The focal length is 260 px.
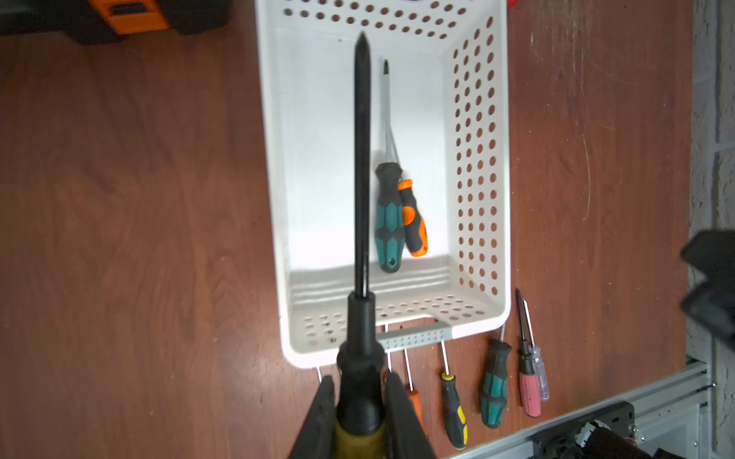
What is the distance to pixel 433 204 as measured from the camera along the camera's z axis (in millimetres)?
306

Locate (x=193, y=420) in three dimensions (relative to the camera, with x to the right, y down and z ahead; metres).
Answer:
(-0.166, 0.169, 0.253)

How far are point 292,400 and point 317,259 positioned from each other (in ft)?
0.477

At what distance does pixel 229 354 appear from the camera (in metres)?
0.258

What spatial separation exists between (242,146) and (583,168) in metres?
0.458

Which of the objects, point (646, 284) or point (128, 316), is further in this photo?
point (646, 284)

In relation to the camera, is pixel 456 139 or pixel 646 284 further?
pixel 646 284

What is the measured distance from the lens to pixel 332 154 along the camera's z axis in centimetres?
27.1

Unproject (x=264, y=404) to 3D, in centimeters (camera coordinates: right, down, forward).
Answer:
(-10.3, 16.4, 27.1)

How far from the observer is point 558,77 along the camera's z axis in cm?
35.3

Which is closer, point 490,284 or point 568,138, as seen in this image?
point 490,284

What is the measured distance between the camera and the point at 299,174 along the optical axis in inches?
10.40

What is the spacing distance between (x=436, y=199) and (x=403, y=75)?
0.442 feet

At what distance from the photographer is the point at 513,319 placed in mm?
355

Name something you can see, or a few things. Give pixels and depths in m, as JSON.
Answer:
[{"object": "yellow-handled screwdriver", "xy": [362, 159], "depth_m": 0.081}, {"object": "teal screwdriver", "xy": [387, 222], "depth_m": 0.266}, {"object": "bin", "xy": [504, 199], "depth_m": 0.239}, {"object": "orange screwdriver", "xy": [415, 227], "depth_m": 0.272}]

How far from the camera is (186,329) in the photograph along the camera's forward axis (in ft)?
0.811

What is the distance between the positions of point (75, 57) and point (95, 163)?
0.268 ft

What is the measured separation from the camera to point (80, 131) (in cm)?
21.7
